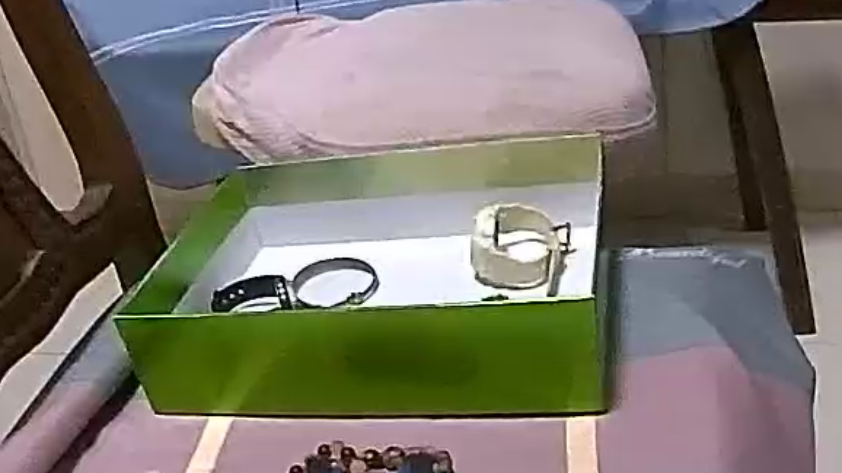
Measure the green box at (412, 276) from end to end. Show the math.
Physical span ~ 29.5 cm
Edges: (139, 281), (604, 274)
Apparent span = sqrt((604 - 139)**2 + (281 - 274)**2) = 465 px
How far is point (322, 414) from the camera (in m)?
0.502
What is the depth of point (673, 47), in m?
1.286
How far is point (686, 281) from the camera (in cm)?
54.4
